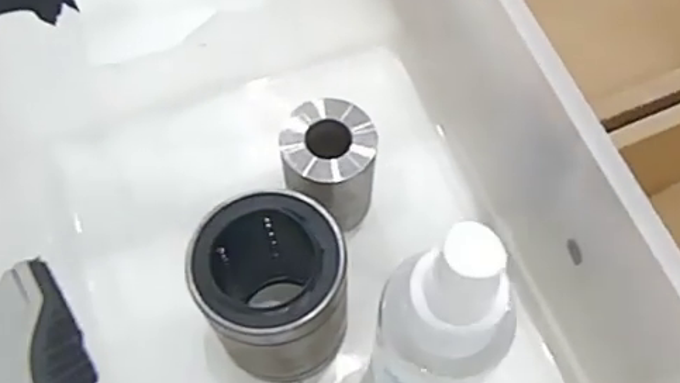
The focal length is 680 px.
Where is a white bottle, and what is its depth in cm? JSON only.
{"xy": [445, 330], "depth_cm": 16.3}
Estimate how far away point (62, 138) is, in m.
0.304
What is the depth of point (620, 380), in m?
0.247
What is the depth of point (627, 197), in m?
0.209
